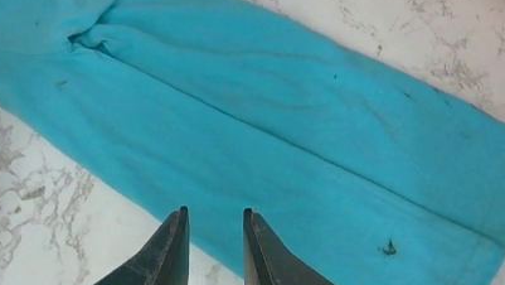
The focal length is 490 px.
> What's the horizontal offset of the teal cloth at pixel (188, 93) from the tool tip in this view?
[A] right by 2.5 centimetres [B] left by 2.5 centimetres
[B] left by 2.5 centimetres
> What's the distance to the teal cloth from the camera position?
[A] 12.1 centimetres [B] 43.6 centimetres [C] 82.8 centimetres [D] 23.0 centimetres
[B] 43.6 centimetres
